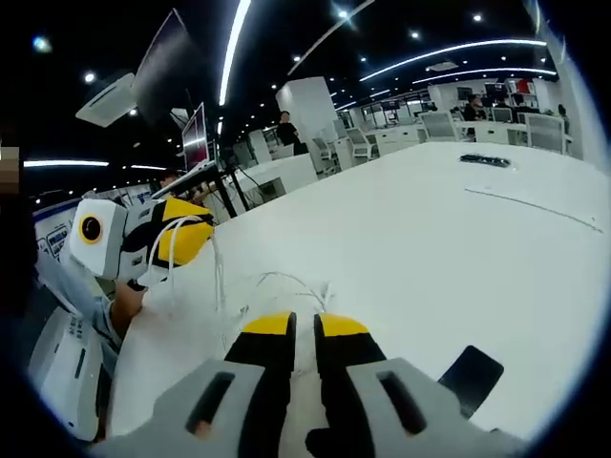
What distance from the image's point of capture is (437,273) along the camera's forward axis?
155mm

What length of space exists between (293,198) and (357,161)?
3.277 m

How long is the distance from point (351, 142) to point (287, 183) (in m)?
1.936

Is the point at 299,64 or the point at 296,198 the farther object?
the point at 299,64

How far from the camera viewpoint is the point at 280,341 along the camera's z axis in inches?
3.31

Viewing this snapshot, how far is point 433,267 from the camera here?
163mm

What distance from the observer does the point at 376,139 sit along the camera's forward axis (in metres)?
2.767

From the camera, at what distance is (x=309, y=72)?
3935 millimetres

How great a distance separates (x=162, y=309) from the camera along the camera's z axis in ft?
0.782

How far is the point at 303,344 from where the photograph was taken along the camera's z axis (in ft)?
0.462

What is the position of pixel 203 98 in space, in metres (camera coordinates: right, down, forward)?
(-2.198, -2.804, 3.326)

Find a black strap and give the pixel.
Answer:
(472, 373)

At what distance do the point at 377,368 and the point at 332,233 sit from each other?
23.8 centimetres

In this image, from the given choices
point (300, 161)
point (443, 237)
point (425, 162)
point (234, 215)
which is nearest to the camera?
point (443, 237)

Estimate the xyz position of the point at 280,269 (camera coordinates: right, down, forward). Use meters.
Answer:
(-0.031, 0.054, 0.253)

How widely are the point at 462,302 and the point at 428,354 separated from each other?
0.177 feet

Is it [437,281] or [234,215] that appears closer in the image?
[437,281]

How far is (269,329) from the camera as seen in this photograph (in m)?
0.094
